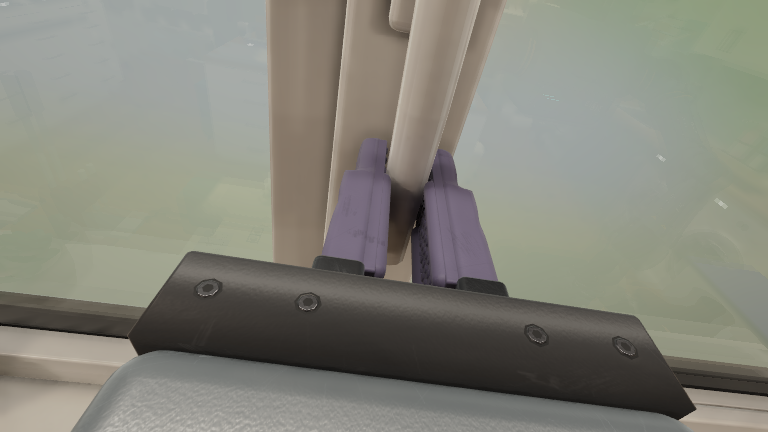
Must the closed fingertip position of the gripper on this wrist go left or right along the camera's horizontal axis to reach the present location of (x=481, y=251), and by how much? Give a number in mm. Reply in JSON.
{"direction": "right", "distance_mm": 19}

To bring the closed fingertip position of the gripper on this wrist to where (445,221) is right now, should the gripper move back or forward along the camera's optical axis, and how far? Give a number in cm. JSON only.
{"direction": "back", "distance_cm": 4.8}

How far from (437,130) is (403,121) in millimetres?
11

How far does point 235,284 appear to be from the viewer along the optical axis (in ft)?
0.203

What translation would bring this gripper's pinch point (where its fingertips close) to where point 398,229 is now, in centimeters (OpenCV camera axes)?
(-0.2, 2.5, -1.6)

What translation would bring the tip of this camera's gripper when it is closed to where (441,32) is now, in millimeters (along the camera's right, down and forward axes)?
(7, -29, -61)

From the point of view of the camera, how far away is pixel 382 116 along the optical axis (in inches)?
6.22

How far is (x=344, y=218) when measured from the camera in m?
0.097

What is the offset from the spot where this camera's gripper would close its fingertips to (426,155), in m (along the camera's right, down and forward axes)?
(0.006, 0.000, -0.037)

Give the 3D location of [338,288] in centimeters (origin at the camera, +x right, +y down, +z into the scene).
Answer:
(-0.9, 1.4, 6.5)

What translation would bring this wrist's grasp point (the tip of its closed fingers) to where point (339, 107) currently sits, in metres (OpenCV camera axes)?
(-0.029, -0.030, 0.005)

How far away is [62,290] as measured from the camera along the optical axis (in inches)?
15.02

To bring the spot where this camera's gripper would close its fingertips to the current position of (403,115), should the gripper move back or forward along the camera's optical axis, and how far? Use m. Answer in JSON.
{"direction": "back", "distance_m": 0.044}

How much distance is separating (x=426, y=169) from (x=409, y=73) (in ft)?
0.108

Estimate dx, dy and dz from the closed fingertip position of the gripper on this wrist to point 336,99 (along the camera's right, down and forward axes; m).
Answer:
(-0.033, -0.040, 0.023)

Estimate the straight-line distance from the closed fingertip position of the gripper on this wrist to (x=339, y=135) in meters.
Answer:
0.038

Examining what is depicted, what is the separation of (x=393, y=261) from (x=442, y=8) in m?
0.097

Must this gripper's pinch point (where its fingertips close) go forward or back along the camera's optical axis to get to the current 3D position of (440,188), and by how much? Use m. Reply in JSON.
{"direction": "back", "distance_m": 0.033}

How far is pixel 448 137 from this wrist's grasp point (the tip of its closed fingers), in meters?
0.032

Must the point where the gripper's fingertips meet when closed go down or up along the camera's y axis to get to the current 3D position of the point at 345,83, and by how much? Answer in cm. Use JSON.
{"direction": "up", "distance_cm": 3.9}
